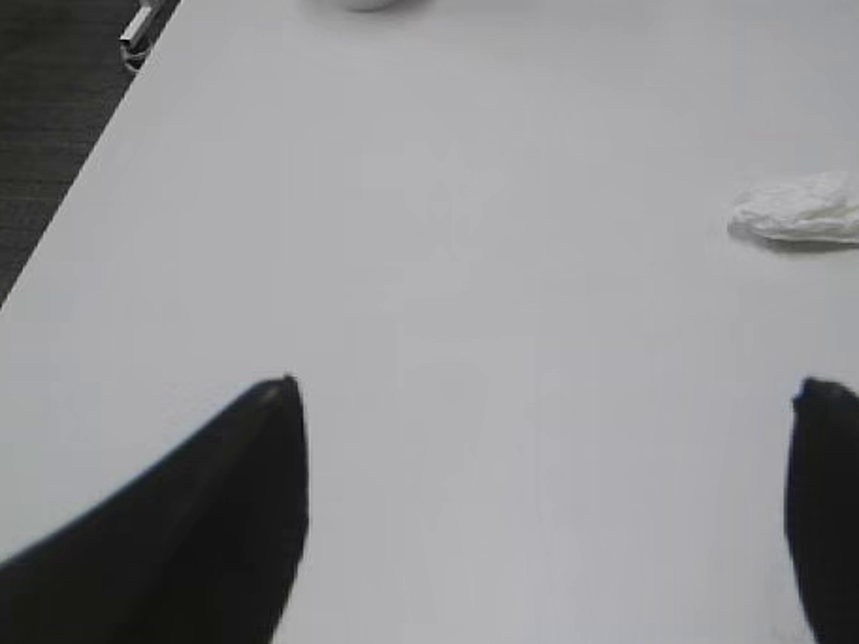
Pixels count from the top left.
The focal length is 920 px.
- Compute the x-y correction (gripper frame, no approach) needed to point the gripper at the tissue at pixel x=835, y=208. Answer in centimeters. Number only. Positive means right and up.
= [14.2, -8.4]
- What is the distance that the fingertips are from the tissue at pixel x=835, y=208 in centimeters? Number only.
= 35.5
